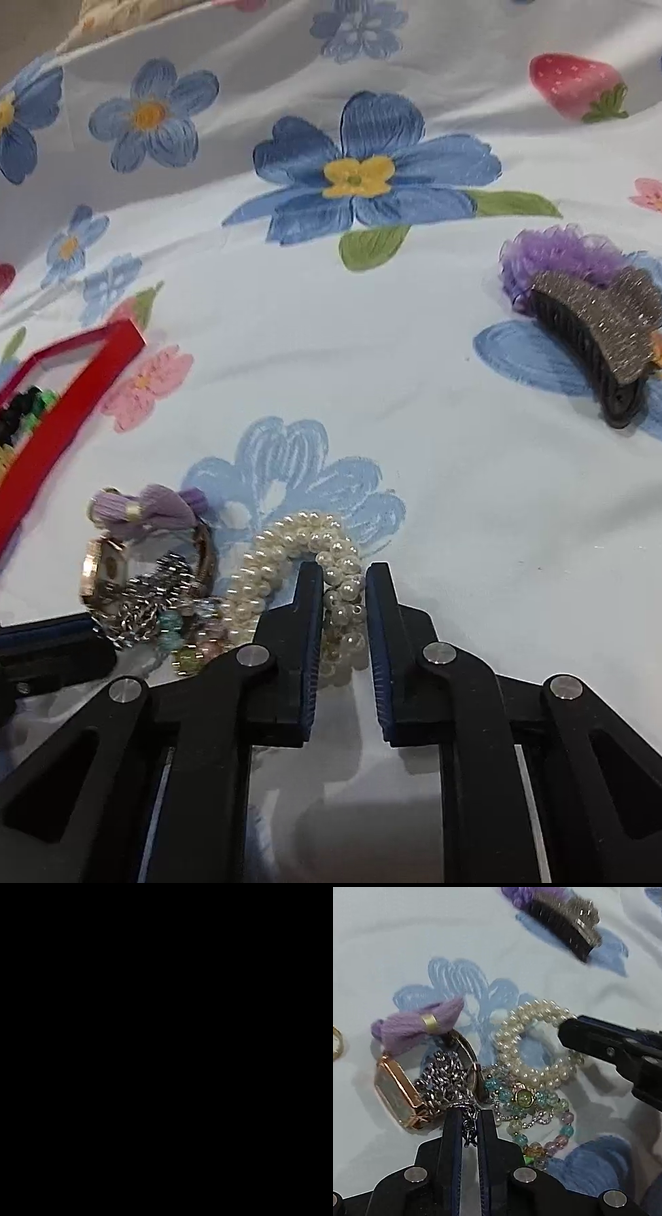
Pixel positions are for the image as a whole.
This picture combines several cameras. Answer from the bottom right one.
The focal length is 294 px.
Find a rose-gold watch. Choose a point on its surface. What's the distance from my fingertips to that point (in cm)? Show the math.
Where the fingertips would meet: at (467, 1120), depth ≈ 13.1 cm
Rose-gold watch: at (398, 1095), depth ≈ 13.4 cm
Ahead = object depth − fingertip depth = 13.4 − 13.1 = 0.3 cm
Right of the fingertips ≈ -3.2 cm
Down from the fingertips ≈ -1.1 cm
Straight-line distance = √(ahead² + right² + down²) = √(0.3² + (-3.2)² + (-1.1)²) = 3.4 cm
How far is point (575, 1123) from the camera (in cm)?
16.9
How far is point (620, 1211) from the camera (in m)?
0.060
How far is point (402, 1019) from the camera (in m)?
0.142
